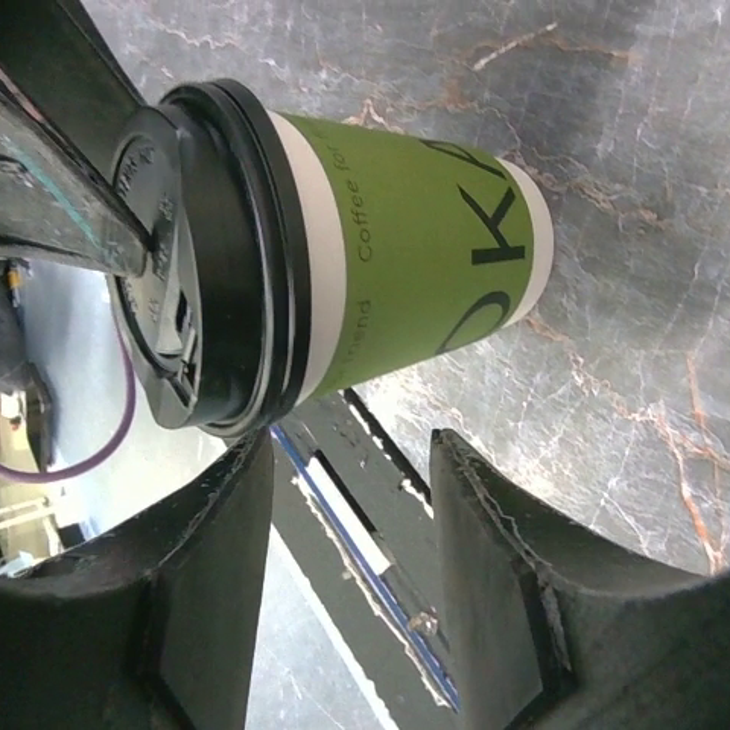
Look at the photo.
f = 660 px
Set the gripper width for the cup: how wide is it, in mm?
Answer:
68 mm
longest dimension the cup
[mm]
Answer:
117 mm
